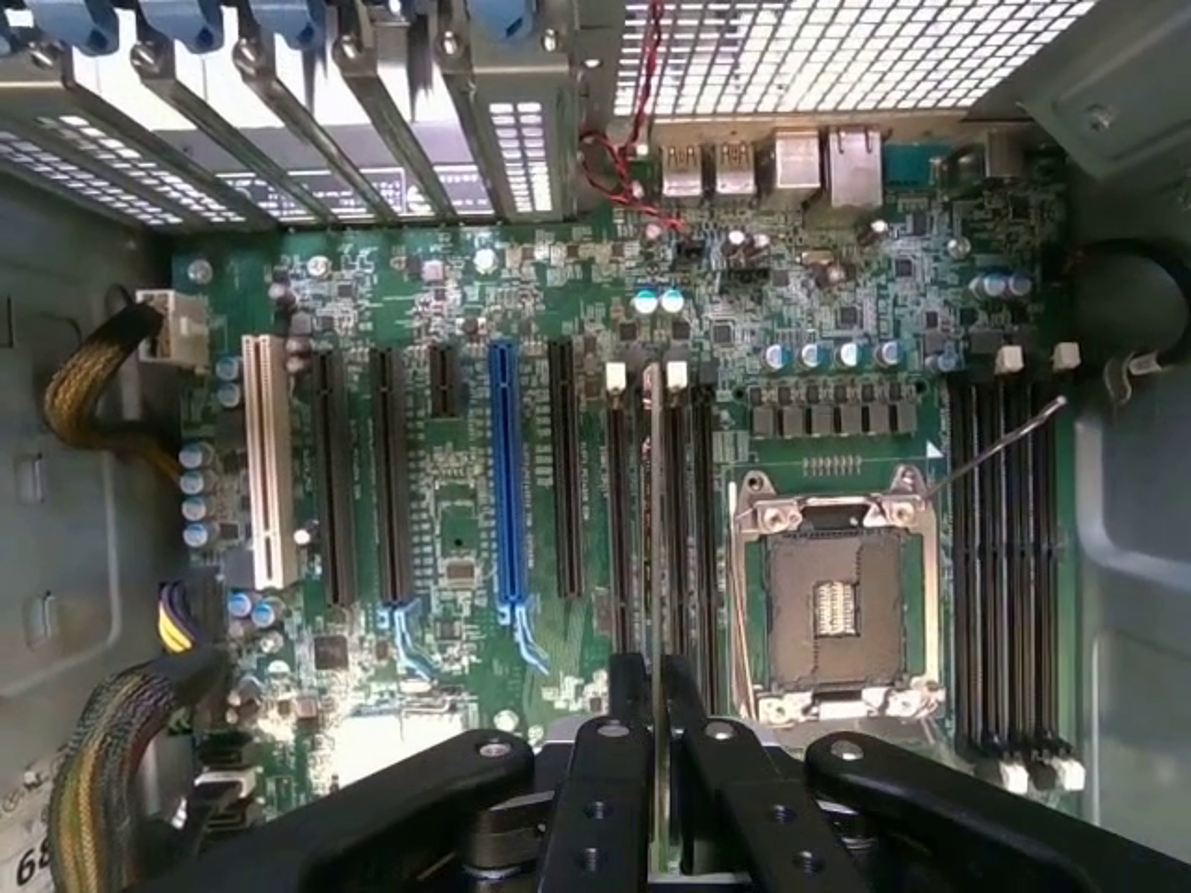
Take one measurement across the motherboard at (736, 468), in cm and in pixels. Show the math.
Physical size ~ 31.6 cm
Edge pixels: (182, 507), (1068, 446)
Apparent size = sqrt((1068 - 182)**2 + (507 - 446)**2) = 888 px
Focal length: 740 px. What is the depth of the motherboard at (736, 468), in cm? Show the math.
Distance = focal length * physical size / apparent size = 740 * 31.6 / 888 = 26.3 cm
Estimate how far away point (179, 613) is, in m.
0.227
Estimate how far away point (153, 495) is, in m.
0.250
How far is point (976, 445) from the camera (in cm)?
26.4
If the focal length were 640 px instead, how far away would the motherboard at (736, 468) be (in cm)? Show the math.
Distance = focal length * physical size / apparent size = 640 * 31.6 / 888 = 22.8 cm
